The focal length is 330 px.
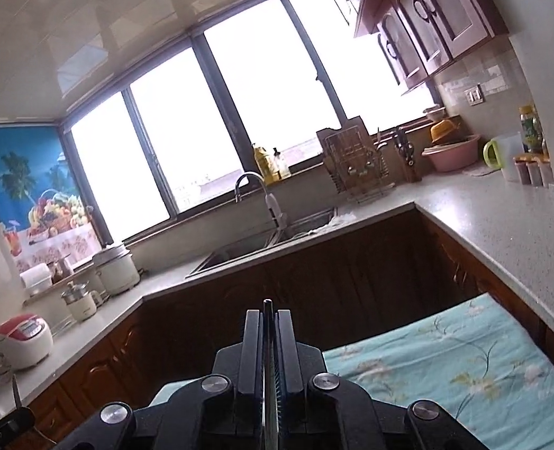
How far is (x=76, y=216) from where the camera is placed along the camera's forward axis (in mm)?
2140

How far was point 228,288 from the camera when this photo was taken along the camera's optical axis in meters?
1.475

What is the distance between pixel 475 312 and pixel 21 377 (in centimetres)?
154.3

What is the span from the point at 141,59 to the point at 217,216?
4.208 ft

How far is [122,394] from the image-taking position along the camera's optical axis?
47.05 inches

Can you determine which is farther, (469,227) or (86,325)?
(86,325)

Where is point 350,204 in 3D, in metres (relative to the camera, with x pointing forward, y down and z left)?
(1.646, -0.105, -0.375)

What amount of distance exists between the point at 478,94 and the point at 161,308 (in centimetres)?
191.6

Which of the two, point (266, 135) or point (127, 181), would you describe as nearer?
point (266, 135)

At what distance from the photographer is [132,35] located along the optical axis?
1643 mm

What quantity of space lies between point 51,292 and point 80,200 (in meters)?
0.915

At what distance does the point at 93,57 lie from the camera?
1.640 meters

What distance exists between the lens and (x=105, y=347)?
1222 millimetres

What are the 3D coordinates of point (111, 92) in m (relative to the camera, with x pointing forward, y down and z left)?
(2.069, -1.003, 1.226)

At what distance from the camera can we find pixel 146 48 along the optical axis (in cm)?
190.8

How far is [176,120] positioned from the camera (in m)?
2.100

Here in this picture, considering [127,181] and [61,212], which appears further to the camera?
[127,181]
